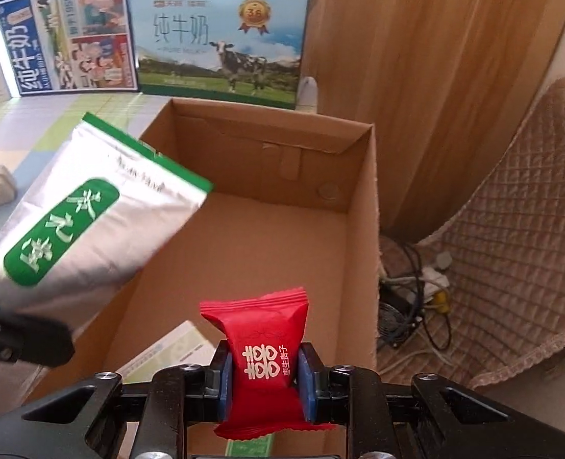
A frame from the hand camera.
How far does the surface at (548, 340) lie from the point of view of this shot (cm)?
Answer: approximately 46.0 centimetres
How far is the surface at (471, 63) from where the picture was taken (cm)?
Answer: approximately 62.9 centimetres
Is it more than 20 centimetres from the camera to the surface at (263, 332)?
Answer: no
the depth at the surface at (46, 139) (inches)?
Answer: approximately 20.9 inches
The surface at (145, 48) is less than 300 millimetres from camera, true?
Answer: no
